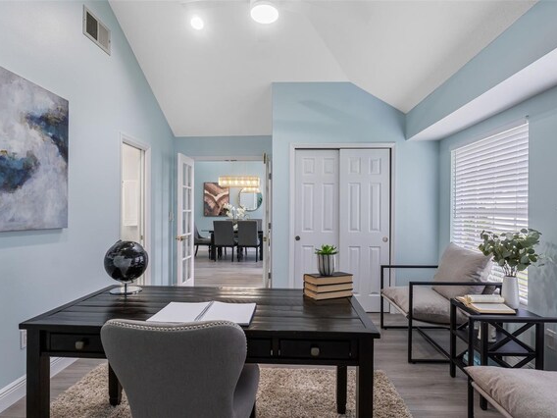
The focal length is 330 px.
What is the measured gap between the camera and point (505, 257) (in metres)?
2.25

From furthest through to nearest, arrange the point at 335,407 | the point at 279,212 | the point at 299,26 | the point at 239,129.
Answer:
the point at 239,129, the point at 279,212, the point at 299,26, the point at 335,407

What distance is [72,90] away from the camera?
265 cm

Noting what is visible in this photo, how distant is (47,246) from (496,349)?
10.2ft

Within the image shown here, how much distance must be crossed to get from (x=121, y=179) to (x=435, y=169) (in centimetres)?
352

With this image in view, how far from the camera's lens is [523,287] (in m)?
2.59

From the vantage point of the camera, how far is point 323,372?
252 cm

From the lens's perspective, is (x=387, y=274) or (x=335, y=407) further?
(x=387, y=274)

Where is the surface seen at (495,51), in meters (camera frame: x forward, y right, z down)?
(2.25, 1.46, -1.06)

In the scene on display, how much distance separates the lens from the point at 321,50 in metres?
3.59

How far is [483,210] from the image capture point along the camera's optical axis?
3.12 metres

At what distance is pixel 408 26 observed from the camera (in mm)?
2624

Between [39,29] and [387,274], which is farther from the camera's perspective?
[387,274]

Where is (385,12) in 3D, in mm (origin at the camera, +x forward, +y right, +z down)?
(2602, 833, -1527)

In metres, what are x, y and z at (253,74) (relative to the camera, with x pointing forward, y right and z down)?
(3.93, -0.29, -1.58)

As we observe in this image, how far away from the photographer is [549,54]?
1.79 meters

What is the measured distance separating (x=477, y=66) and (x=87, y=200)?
3.28 m

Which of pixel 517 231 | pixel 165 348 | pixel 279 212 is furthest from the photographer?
pixel 279 212

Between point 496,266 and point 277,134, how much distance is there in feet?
8.50

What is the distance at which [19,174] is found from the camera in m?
2.09

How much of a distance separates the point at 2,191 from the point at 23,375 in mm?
1228

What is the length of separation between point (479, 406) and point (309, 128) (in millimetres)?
3010

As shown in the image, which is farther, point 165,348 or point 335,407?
point 335,407
